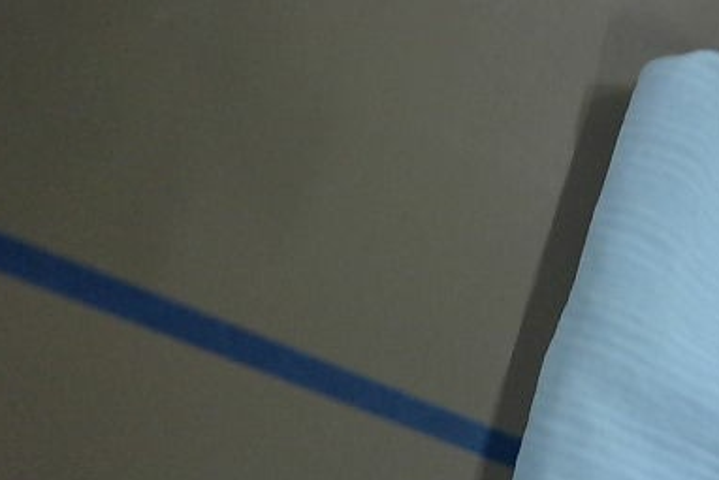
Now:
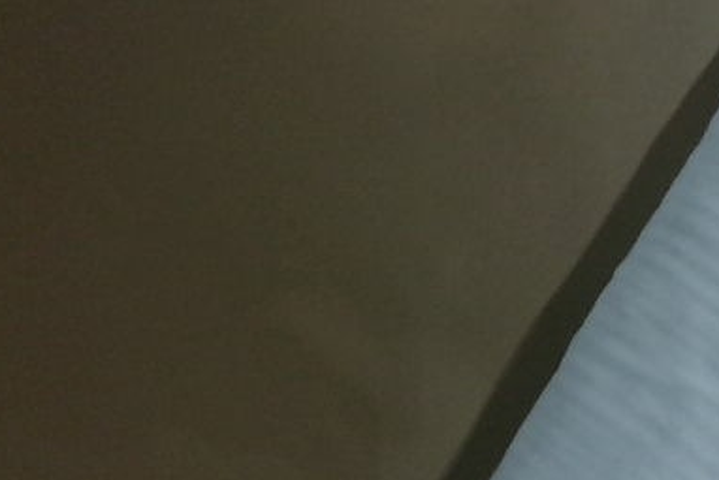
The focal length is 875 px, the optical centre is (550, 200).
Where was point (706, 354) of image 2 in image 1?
out of view
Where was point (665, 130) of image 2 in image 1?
out of view
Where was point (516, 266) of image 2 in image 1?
out of view
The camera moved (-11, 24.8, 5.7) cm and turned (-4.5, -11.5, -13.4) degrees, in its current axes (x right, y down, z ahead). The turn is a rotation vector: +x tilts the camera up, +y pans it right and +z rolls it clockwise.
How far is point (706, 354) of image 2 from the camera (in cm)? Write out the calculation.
Match in image 1: out of view, so can't triangulate
Depth by eye ~ 20.8 cm
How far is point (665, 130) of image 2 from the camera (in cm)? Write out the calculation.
Match in image 1: out of view, so can't triangulate
Depth by eye ~ 20.8 cm
